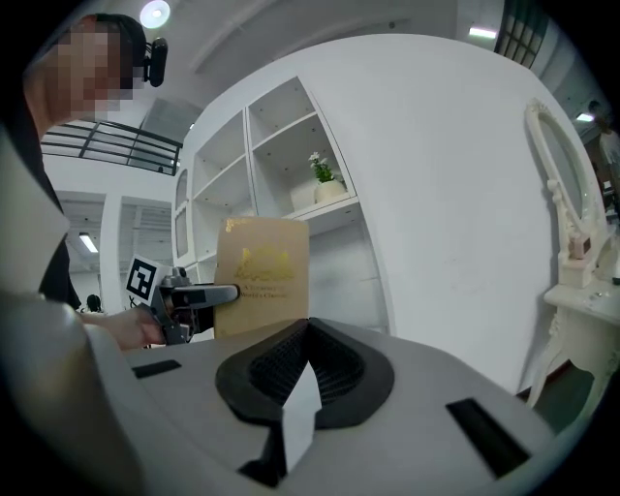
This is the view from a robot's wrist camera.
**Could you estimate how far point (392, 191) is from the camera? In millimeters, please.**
Around 334 mm.

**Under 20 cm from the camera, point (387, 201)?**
Nope.

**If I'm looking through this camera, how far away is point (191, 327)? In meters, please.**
The camera is 0.187 m from point (191, 327).

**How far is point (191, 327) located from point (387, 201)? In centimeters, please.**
It comes to 48.0 cm.

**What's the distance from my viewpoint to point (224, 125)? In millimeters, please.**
Looks like 551 mm.

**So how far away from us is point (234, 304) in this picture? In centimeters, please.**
Depth: 21.3 cm.

